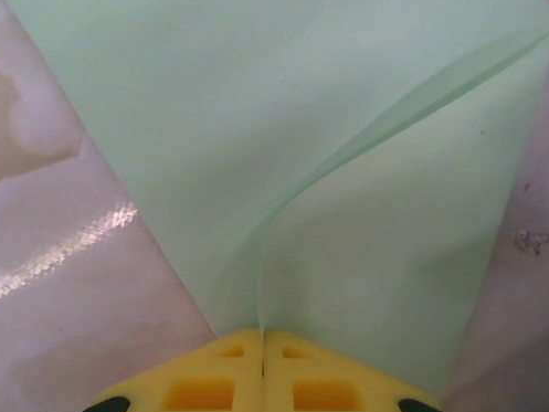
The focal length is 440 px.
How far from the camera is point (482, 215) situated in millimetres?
102

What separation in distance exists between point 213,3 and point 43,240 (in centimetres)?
5.9

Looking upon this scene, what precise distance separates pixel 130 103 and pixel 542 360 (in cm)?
11.4

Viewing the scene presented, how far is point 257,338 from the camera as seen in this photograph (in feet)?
0.28

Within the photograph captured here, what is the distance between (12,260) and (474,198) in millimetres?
101

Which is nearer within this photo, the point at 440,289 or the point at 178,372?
the point at 178,372

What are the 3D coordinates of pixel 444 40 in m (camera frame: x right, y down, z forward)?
(0.038, -0.037, 0.096)

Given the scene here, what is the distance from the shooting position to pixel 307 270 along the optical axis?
0.10 meters

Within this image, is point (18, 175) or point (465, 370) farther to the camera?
point (465, 370)

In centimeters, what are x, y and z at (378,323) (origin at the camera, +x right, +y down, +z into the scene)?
(2.4, 2.7, 10.0)

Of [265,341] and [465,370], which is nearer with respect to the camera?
[265,341]

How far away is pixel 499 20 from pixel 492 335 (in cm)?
7.3

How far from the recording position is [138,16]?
0.277 feet

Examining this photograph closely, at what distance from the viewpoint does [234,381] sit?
0.232ft

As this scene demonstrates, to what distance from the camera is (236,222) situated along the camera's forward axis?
92mm

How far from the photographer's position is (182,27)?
8.6 cm

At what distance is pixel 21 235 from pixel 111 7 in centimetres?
4.9

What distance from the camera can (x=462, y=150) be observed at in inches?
3.91

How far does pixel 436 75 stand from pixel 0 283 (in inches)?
4.01

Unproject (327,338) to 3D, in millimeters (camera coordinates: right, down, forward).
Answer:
(12, 30, 98)

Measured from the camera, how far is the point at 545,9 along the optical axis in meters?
0.10
